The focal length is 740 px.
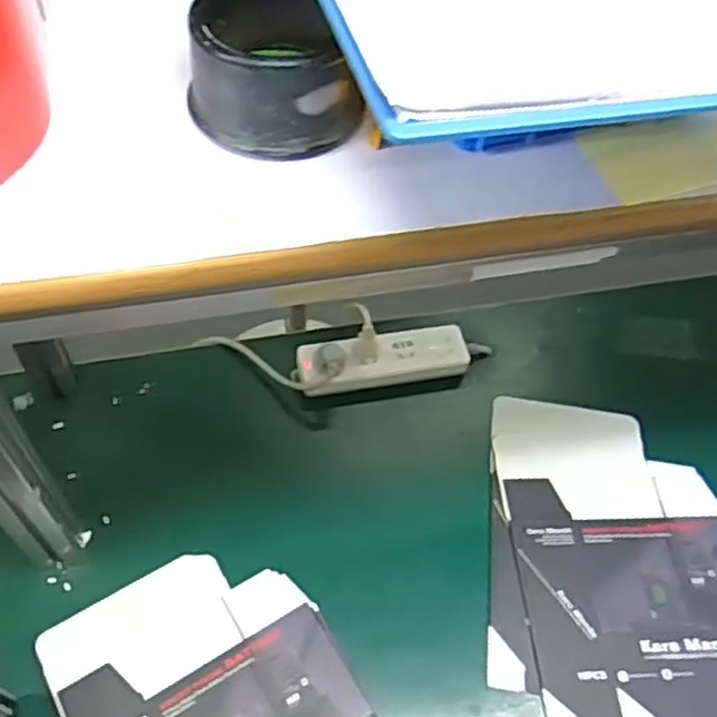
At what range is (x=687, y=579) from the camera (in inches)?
28.88

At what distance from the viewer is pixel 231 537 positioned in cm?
73.4

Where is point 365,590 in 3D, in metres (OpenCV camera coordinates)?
(0.005, 0.223, 0.714)

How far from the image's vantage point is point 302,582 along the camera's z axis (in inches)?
28.07

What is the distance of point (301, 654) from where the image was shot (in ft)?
2.129

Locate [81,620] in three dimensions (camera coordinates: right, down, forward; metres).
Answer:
(-0.248, 0.234, 0.642)

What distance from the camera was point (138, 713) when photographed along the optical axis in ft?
2.004

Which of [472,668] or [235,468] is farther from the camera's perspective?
[235,468]

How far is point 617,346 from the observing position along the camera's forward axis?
909mm

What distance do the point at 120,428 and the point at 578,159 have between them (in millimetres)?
591

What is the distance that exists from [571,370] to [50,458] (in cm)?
60.0

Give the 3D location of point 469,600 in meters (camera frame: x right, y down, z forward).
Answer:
(0.101, 0.227, 0.706)

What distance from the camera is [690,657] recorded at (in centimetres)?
69.0

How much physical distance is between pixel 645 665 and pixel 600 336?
369mm

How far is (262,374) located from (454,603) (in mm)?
310

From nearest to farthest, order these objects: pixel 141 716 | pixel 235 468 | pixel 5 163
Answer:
pixel 5 163 < pixel 141 716 < pixel 235 468

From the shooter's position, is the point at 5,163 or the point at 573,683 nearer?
the point at 5,163

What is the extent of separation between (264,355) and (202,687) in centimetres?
34.6

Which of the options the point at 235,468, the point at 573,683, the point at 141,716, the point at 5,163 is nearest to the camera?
the point at 5,163

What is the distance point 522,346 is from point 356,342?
0.209m

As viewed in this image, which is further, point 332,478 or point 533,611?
point 332,478

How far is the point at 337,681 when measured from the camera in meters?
0.642

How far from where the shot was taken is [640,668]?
0.683 metres
